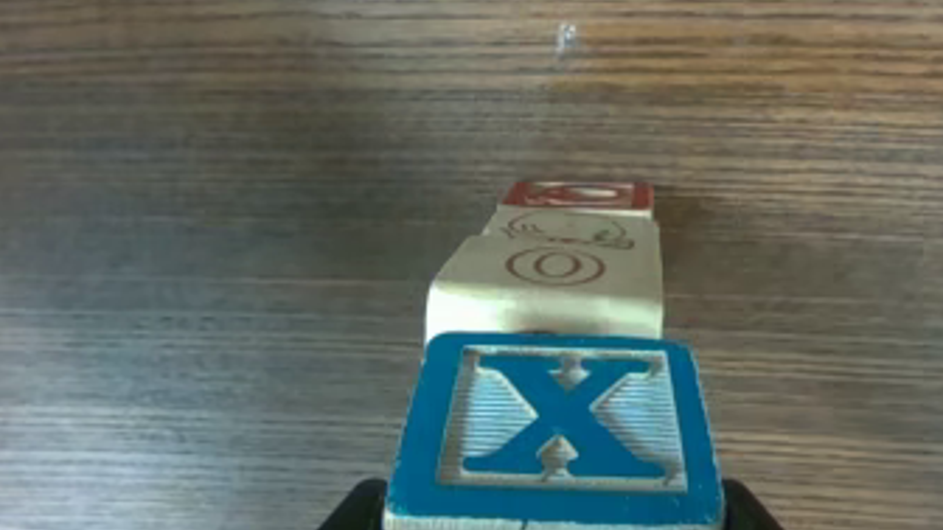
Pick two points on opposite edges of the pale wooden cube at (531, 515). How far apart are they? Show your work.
Actual span ~ 2.9 cm
Endpoints: (385, 515), (722, 515)
Span in pixels = 722 - 385 = 337 px
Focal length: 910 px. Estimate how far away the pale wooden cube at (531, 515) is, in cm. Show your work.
Depth = focal length * actual span / span in pixels = 910 * 2.9 / 337 = 7.8 cm
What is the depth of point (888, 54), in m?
0.192
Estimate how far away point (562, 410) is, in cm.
8.8
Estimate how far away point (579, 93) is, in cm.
20.0
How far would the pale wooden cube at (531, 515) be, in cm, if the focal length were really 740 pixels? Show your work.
Depth = focal length * actual span / span in pixels = 740 * 2.9 / 337 = 6.4 cm
